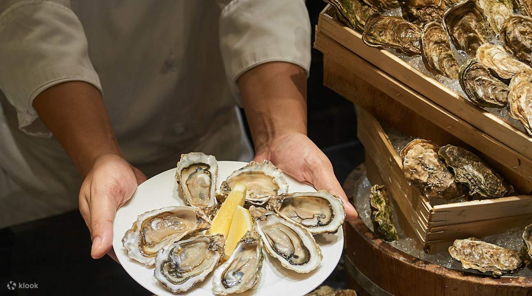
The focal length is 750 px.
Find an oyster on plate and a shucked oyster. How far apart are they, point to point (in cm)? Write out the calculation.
Oyster on plate: at (161, 230), depth ≈ 87.3 cm
Shucked oyster: at (310, 209), depth ≈ 89.9 cm
Gap across the image ≈ 17.6 cm
Depth gap = 89.9 − 87.3 = 2.6 cm
Distance = √(gap across the image² + depth gap²) = √(17.6² + 2.6²) = 17.8 cm
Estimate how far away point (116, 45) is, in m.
1.124
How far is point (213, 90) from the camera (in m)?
1.257
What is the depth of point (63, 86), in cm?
100.0
